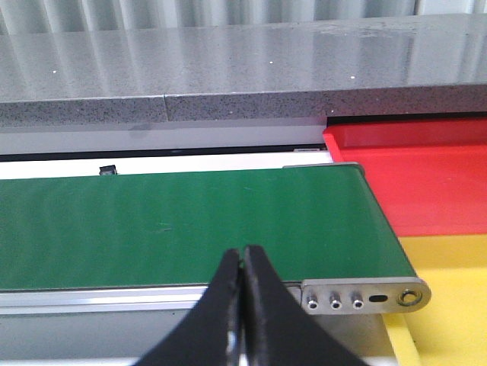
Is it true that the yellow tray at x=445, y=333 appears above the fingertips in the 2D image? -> No
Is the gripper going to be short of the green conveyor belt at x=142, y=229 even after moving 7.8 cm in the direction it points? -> Yes
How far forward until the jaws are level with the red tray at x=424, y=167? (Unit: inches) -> Approx. 14.2 in
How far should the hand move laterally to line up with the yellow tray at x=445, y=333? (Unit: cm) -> 14.5 cm right
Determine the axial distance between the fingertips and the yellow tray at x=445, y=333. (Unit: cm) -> Approx. 12.0 cm
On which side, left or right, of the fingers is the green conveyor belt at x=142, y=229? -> Left
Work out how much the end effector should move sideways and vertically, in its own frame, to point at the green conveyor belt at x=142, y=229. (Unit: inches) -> 3.3 in left; 3.0 in down
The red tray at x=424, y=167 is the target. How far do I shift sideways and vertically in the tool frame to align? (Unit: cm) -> 23.1 cm right; 9.1 cm down
